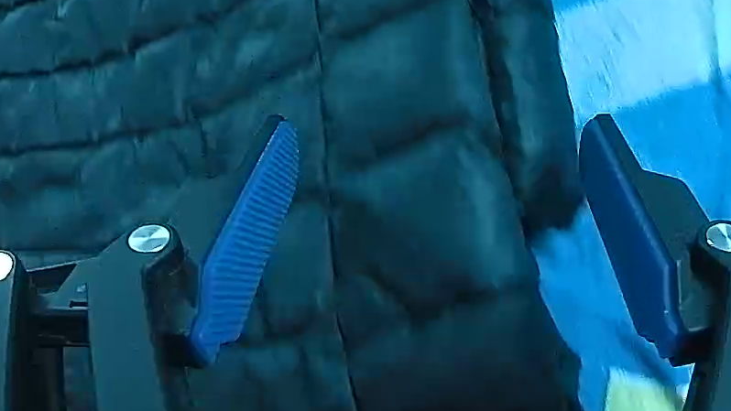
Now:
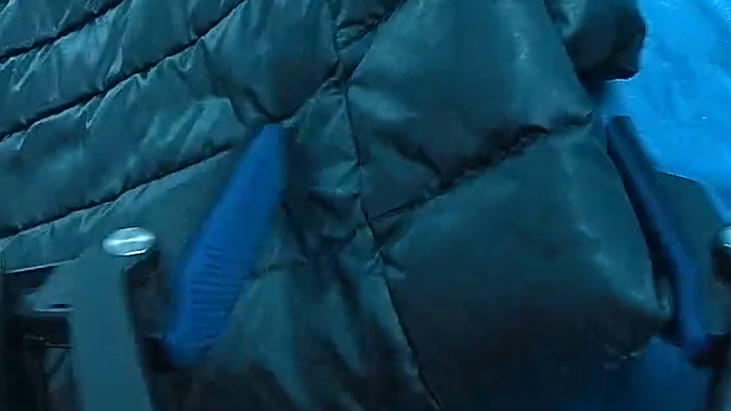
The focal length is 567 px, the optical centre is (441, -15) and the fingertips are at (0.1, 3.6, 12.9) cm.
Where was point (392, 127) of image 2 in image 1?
[369, 258]
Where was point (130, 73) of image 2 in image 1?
[127, 134]
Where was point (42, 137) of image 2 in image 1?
[35, 172]
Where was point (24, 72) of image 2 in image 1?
[17, 99]
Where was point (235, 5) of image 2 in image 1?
[236, 100]
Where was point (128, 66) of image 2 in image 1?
[125, 126]
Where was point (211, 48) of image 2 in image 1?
[208, 135]
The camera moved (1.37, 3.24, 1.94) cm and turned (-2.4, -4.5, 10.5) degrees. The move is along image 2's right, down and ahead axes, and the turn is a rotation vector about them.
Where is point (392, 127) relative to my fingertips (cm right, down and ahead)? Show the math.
Same point in image 1: (369, 258)
Lens distortion: too large to triangulate
Estimated depth ≈ 10.4 cm
Right of the camera = (x - centre x) · depth / focal length = (392 - 441) · 10.4 / 567 = -0.9 cm
Down from the camera = (y - centre y) · depth / focal length = (127 - (-15)) · 10.4 / 567 = 2.6 cm
Offset = (right, down, depth) - fingertips = (-0.9, 2.6, 10.4) - (0.1, 3.6, 12.9) = (-1.0, -1.0, -2.5) cm
Would the fingertips close on that exact spot? maybe
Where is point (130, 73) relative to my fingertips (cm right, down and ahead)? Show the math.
Same point in image 1: (127, 134)
Lens distortion: significant, but it mostly cancels in the depth
With the camera's turn undone = (127, 134) rotated by (2.4, 4.5, -10.5) degrees = (214, 152)
Disparity in x = 214 - 130 = 84 px
Pixels from centre = 214 - 441 = -227 px
Depth = (focal length · move right - pixels from centre · move ahead) / disparity = (567 · 1.37 - (-227) · 1.94) / 84 = (776.79 - (-440.38)) / 84 = 1217.17 / 84 = 14.5 cm
Right of the camera ≈ -9.0 cm
Down from the camera ≈ 2.6 cm
Offset = (right, down, depth) - fingertips = (-9.0, 2.6, 14.5) - (0.1, 3.6, 12.9) = (-9.1, -1.0, 1.6) cm
Would the fingertips close on that exact spot? no
